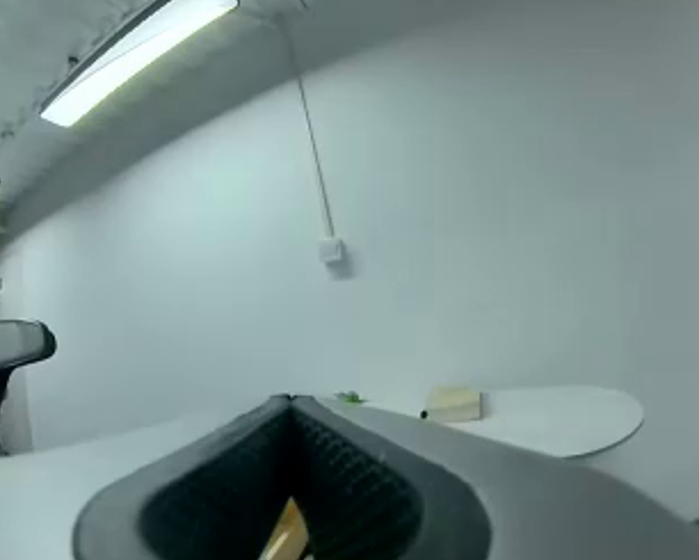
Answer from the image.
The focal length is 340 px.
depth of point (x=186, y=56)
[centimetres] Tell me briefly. In camera coordinates, point (x=186, y=56) has a depth of 162.4 centimetres.
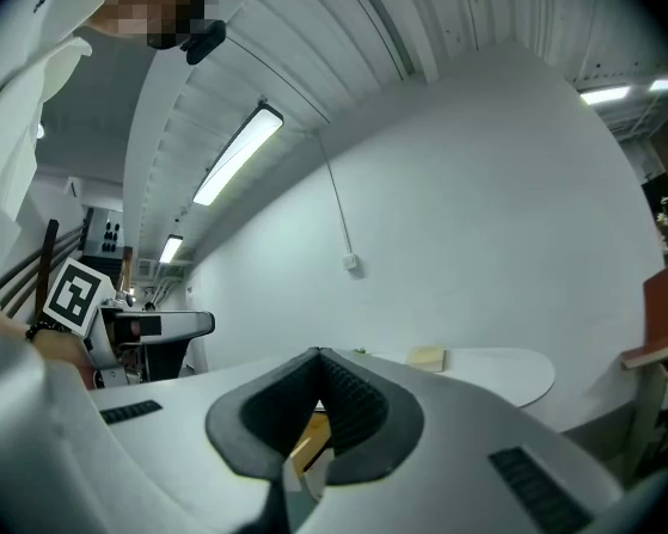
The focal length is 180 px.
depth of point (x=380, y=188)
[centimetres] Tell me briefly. In camera coordinates, point (x=380, y=188) has a depth of 112.6 centimetres.
